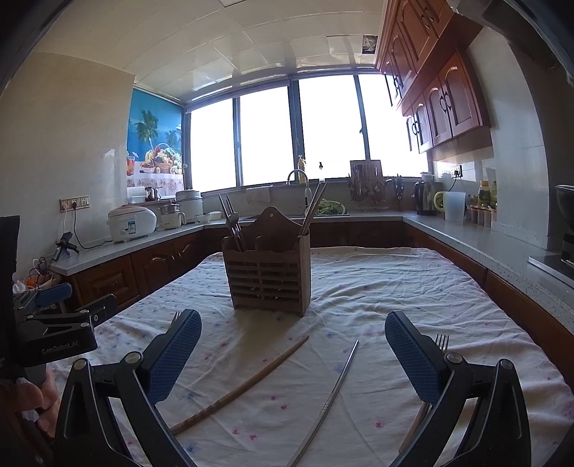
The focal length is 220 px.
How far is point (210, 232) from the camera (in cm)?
161.2
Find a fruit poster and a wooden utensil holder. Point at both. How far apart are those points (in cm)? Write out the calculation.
Fruit poster: at (154, 125), depth ~ 171.0 cm
Wooden utensil holder: at (268, 279), depth ~ 37.7 cm
Gap across the image ~ 190.4 cm
Depth gap = 171.0 - 37.7 = 133.3 cm
Straight-line distance = sqrt(gap across the image**2 + depth gap**2) = sqrt(190.4**2 + 133.3**2) = 232.4 cm
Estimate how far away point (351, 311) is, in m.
0.372
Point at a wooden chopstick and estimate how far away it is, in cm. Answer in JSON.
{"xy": [255, 378], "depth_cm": 23.0}
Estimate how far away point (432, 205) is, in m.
1.245
